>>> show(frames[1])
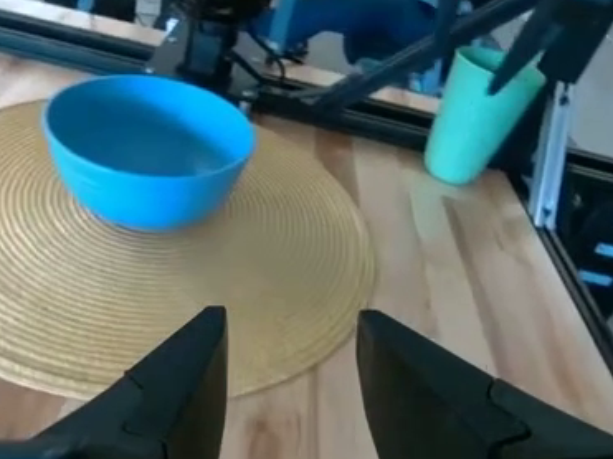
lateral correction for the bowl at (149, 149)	left
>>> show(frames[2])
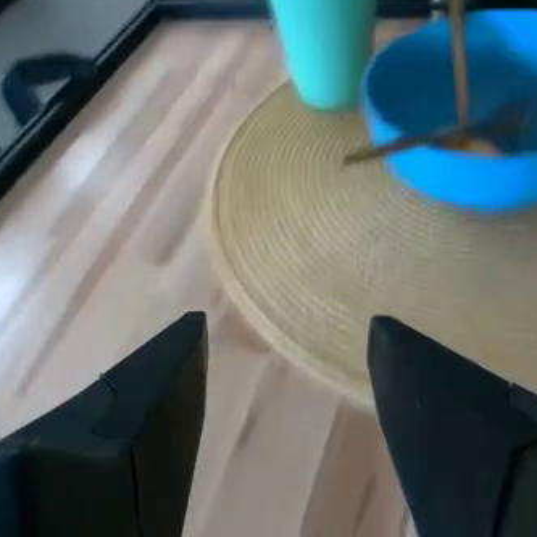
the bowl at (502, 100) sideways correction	right 6.2 inches
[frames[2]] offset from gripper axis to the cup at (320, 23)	right 1.5 inches, up 3.2 inches
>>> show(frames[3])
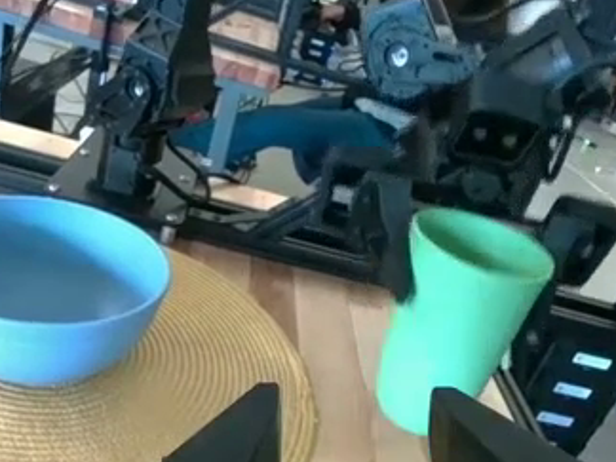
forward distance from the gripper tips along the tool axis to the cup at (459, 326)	8.2 inches
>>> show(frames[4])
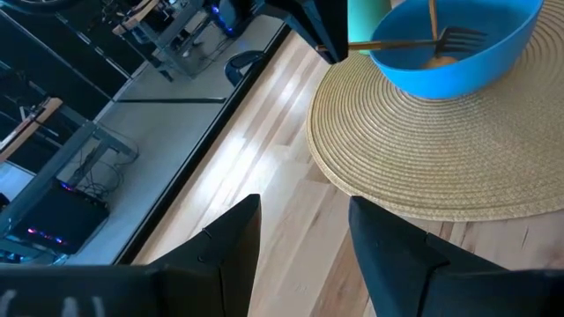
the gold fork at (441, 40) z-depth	12.3 inches
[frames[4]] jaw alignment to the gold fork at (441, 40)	right 6.4 inches, up 2.9 inches
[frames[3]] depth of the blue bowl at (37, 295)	16.5 inches
